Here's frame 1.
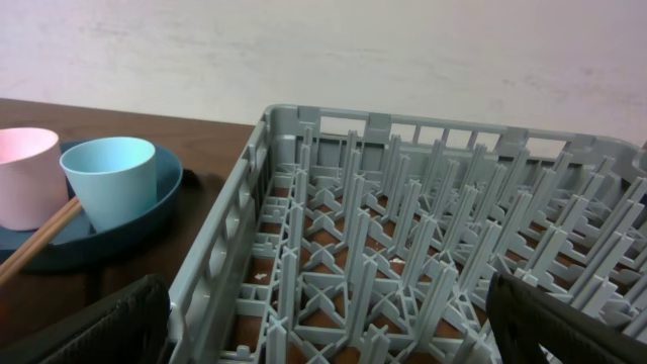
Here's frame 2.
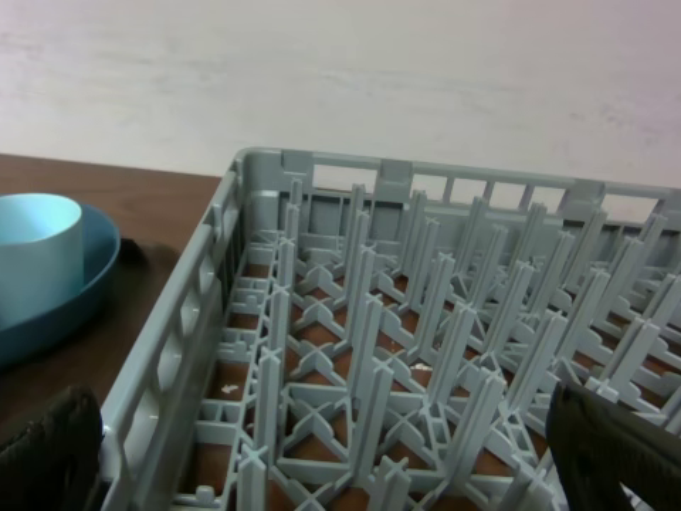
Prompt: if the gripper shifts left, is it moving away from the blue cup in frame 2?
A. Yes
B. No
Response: B. No

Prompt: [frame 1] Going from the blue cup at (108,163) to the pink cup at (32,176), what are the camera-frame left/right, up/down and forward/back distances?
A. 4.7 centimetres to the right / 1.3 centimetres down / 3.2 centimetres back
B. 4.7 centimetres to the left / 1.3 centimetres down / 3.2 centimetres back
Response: B. 4.7 centimetres to the left / 1.3 centimetres down / 3.2 centimetres back

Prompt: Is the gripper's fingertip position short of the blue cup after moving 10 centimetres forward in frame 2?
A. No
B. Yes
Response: B. Yes

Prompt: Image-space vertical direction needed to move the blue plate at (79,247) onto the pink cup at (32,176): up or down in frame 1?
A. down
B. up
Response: B. up

